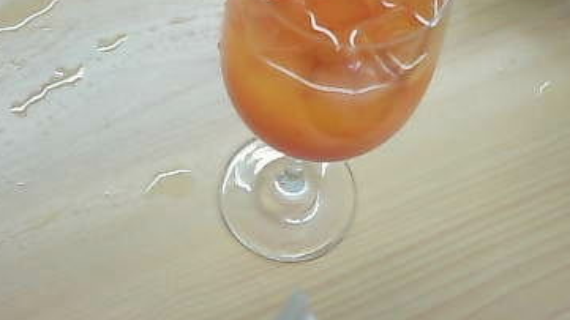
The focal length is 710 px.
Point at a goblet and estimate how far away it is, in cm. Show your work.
Pixel: (332, 30)
Edge pixels: (220, 50), (421, 92)
Apparent size = sqrt((421 - 220)^2 + (92 - 50)^2) = 205 px
Physical size ≈ 6.8 cm
Depth = focal length * physical size / apparent size = 710 * 6.8 / 205 = 23.6 cm
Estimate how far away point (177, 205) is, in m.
0.377
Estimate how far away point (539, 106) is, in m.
0.430
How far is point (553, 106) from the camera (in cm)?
43.1
